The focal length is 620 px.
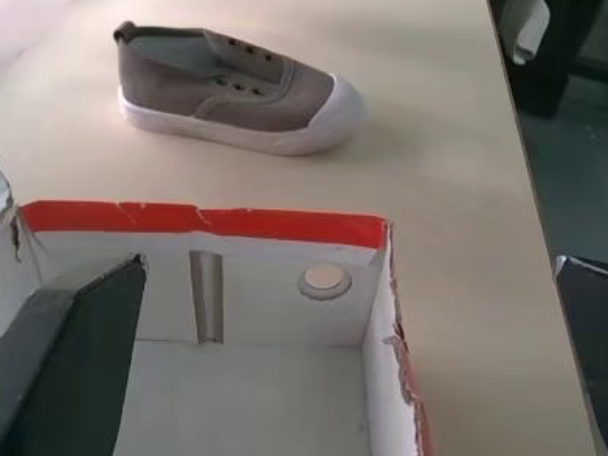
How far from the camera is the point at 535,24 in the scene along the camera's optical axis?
0.827m

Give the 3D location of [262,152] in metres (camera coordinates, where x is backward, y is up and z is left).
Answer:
(-0.374, 0.045, 0.025)

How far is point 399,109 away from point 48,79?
9.32 inches

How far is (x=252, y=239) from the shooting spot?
232mm

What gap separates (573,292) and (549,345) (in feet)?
0.641

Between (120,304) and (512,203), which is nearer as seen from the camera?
(120,304)

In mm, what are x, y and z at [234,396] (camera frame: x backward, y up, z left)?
(-251, -69, 29)

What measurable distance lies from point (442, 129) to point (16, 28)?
0.326m

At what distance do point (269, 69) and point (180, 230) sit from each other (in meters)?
0.185

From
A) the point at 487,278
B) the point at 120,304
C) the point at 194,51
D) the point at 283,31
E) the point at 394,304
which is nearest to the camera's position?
the point at 120,304

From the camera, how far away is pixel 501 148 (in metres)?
0.392

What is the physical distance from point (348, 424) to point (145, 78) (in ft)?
0.764

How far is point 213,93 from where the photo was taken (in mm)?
369

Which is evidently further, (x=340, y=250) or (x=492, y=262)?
(x=492, y=262)

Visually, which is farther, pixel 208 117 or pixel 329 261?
pixel 208 117

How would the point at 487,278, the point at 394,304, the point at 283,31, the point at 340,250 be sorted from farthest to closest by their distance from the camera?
the point at 283,31 > the point at 487,278 > the point at 340,250 > the point at 394,304

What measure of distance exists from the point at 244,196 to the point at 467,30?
0.284 meters

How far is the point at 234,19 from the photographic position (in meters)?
0.501

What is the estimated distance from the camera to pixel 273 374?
26.0 cm

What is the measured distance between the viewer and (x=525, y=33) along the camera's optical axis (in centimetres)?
82.5

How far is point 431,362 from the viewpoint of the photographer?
0.881 ft

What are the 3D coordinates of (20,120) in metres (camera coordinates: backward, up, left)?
(-0.381, 0.067, 0.175)

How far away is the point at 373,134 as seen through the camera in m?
0.394
